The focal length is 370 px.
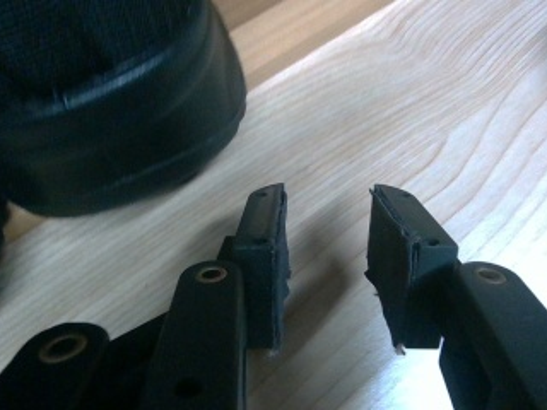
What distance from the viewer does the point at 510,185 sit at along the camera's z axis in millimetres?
126

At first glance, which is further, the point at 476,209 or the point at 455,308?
the point at 476,209

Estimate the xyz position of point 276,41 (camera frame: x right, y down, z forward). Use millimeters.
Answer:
(1, -62, 141)

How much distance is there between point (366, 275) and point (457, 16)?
0.394 ft

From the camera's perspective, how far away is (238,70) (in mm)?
120

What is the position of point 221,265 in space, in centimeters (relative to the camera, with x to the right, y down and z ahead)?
(-1.0, 1.2, 7.4)

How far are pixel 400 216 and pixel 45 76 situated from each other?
7.8 centimetres

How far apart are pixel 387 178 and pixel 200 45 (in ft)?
0.247

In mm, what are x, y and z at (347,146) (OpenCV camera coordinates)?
(27, -22, 134)

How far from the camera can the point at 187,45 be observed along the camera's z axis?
3.40 inches

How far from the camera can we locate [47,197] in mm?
99

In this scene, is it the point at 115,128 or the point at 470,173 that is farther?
the point at 470,173

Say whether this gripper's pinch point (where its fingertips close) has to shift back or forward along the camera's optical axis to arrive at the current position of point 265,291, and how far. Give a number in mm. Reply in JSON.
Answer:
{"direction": "back", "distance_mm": 37}

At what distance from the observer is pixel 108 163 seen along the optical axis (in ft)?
0.305

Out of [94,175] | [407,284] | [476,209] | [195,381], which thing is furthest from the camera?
[476,209]

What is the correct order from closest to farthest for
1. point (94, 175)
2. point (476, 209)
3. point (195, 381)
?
point (195, 381) → point (94, 175) → point (476, 209)

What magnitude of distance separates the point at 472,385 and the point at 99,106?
91 millimetres

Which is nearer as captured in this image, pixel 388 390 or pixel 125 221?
pixel 388 390

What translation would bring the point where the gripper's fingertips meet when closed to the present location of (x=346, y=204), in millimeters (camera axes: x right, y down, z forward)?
(9, -8, 14)

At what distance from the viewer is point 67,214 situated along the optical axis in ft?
0.343

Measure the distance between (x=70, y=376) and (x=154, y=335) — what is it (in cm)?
1.5

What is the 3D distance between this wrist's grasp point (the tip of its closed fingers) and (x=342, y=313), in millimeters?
27

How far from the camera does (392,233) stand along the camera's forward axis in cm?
8.1

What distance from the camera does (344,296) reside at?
4.56 inches

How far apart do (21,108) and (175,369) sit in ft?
0.203

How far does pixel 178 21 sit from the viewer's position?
0.084m

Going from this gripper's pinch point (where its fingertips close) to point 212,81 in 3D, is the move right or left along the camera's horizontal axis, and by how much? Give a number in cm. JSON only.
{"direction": "left", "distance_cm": 3.2}
